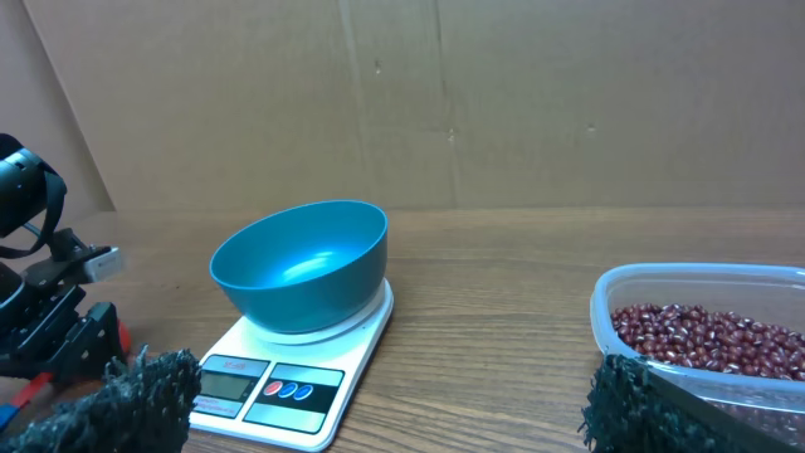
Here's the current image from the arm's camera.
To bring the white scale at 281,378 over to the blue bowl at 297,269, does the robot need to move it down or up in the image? up
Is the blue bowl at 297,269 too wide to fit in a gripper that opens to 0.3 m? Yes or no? No
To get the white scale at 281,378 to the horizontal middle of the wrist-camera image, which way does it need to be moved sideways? right
